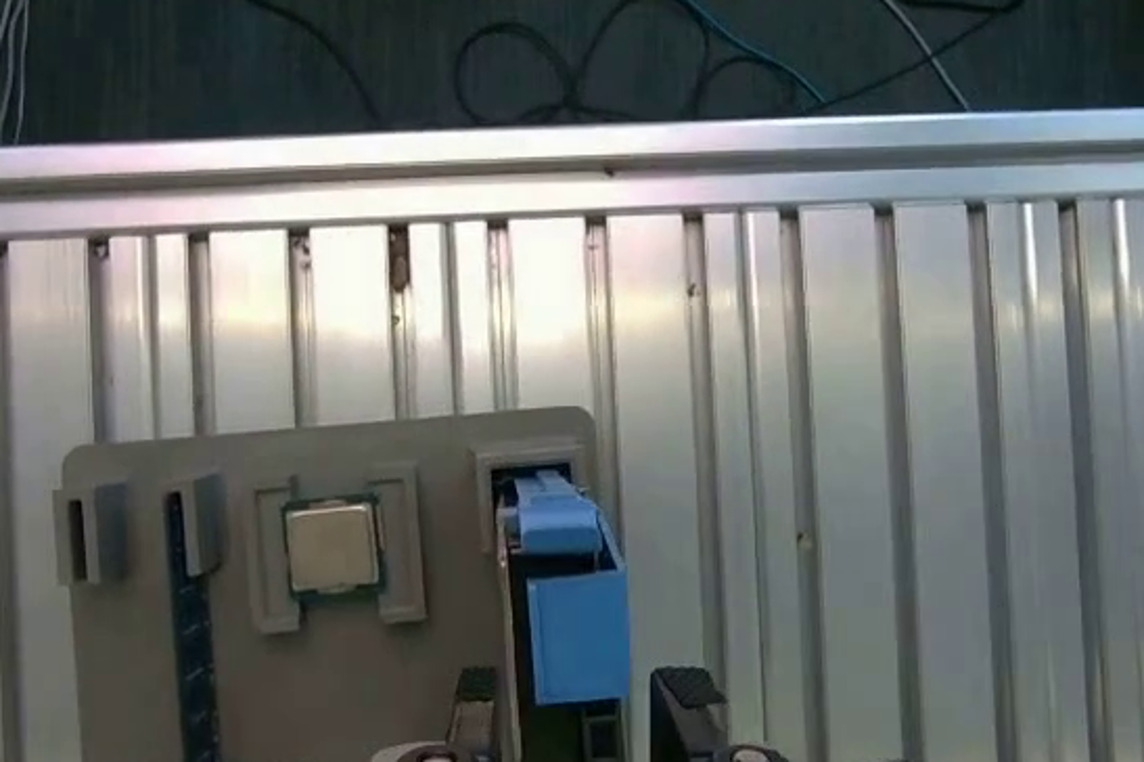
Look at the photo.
The true width of the square chip seen at (331,545) is 3 cm.
The 3D distance between the square chip seen at (331,545) and the grey holder seen at (427,478) comes to 4 cm.
The disk seen at (569,593) appears at a camera distance of 17 cm.
Measured from the camera, the square chip seen at (331,545) is 31 cm away.
